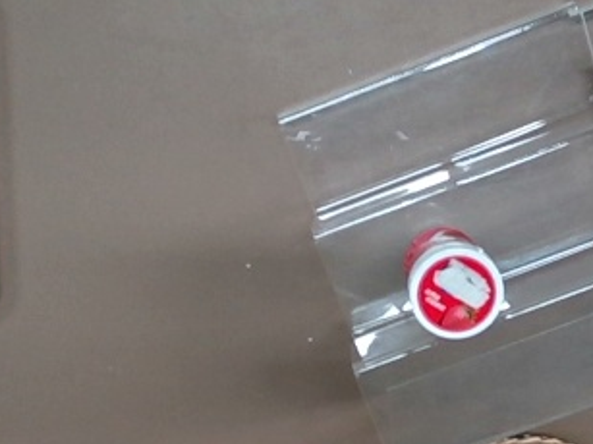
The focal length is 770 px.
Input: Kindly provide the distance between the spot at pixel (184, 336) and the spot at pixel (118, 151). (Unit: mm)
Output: 150 millimeters.
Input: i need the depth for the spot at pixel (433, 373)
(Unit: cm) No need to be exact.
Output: 50 centimeters.
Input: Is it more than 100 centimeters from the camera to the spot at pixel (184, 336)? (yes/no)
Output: No.
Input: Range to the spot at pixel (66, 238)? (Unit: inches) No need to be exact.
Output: 24 inches.
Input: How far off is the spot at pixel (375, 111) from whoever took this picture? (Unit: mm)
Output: 566 millimeters.
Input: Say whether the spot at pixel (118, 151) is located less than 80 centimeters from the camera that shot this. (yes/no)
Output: Yes.
